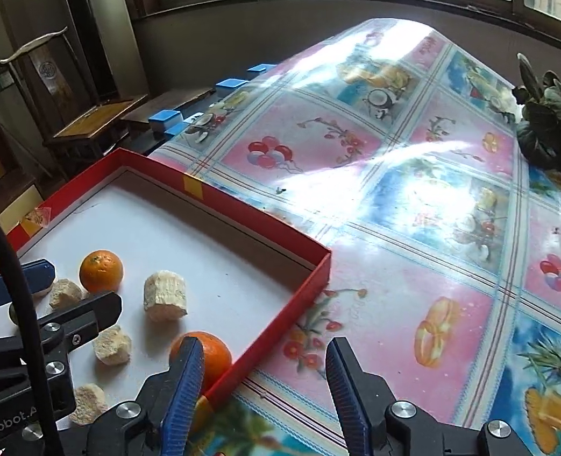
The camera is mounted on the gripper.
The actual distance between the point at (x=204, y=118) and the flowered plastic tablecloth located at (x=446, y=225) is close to 28.4 cm.
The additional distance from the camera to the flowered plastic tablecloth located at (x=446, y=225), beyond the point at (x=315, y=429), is 9.9 cm.
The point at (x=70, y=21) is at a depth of 124.1 cm.
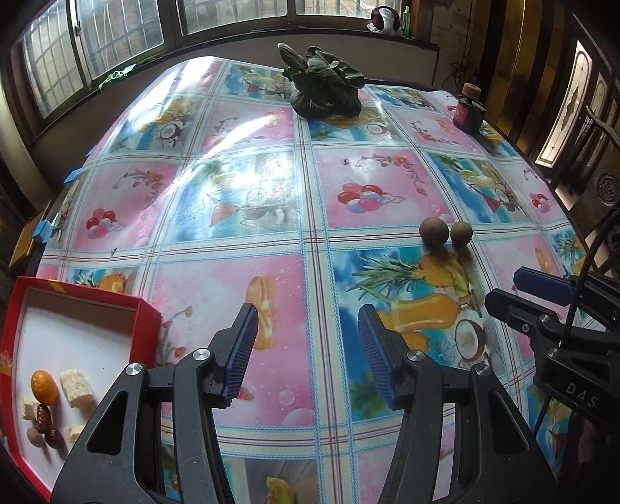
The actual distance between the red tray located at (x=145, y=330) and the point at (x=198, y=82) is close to 40.5 cm.
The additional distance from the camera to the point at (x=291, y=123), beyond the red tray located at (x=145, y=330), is 17.8 cm.
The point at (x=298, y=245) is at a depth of 18.8 cm.
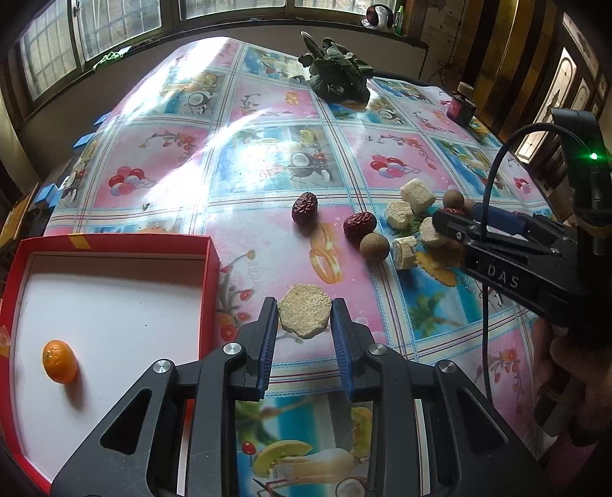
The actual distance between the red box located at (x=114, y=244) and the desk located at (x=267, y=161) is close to 16.9 cm.
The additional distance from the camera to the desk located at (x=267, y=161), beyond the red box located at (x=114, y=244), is 8.9 cm.
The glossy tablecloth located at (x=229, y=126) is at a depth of 26.9 cm.
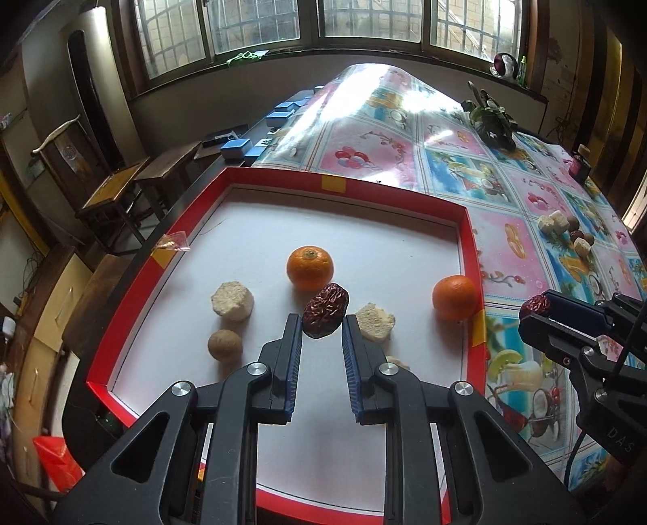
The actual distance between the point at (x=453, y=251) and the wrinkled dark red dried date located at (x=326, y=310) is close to 15.7 cm.
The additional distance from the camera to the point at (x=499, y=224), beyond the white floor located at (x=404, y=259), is 3.1 cm.
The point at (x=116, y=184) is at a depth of 96.2 cm.
